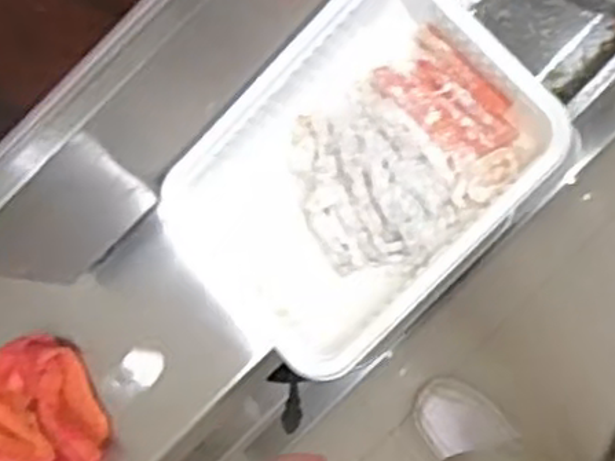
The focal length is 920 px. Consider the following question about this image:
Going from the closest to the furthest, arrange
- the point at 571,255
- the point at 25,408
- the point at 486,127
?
the point at 486,127 → the point at 25,408 → the point at 571,255

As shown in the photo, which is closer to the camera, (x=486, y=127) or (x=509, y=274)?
(x=486, y=127)

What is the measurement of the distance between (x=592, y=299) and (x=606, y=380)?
0.634 feet

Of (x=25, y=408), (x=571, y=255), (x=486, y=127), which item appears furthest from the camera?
(x=571, y=255)

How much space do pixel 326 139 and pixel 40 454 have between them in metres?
0.310

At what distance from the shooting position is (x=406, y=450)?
1.453 m

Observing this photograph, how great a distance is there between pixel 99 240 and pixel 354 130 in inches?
8.11

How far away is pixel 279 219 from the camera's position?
0.700 m

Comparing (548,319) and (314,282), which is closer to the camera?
(314,282)

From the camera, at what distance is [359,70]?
69.5cm

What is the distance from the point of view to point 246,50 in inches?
27.87

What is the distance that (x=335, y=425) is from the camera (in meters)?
1.467

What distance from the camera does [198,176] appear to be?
696 millimetres

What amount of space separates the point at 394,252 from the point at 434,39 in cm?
15.8

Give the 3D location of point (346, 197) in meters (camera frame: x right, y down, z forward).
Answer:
(0.029, -0.024, 0.687)

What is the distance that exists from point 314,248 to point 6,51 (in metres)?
0.323

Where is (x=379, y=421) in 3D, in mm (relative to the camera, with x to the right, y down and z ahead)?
(116, 307, 1474)

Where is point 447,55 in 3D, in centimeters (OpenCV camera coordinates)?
(10.2, -12.7, 66.5)

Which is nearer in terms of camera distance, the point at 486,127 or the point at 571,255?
the point at 486,127

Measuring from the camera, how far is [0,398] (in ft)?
2.370

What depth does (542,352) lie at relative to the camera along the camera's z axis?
1.588 m

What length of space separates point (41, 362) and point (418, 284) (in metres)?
0.302

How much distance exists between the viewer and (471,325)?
1537 mm
